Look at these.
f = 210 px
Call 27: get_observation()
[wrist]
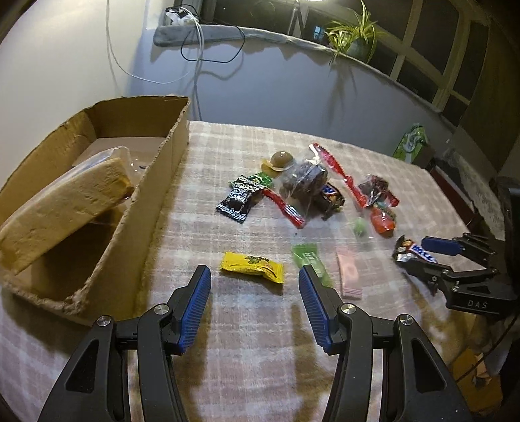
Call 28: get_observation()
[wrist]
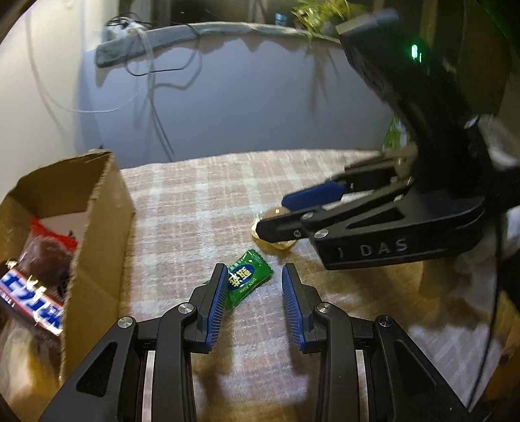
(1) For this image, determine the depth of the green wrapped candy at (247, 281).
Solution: 131 millimeters
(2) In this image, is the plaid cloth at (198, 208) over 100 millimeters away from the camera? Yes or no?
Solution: Yes
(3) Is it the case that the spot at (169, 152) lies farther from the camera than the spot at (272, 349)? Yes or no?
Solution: Yes
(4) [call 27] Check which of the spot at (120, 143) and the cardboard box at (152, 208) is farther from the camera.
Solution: The spot at (120, 143)
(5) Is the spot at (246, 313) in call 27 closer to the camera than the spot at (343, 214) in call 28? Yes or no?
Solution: No
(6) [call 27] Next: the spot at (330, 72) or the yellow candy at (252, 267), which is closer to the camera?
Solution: The yellow candy at (252, 267)
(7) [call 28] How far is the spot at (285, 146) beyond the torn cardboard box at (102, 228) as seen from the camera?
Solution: 615 millimeters
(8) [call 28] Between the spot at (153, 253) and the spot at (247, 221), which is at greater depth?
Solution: The spot at (247, 221)
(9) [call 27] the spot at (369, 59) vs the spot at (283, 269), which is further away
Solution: The spot at (369, 59)
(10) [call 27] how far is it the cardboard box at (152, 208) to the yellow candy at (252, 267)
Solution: 86 millimeters
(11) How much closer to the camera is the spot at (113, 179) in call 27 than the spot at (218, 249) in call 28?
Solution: 56 millimeters
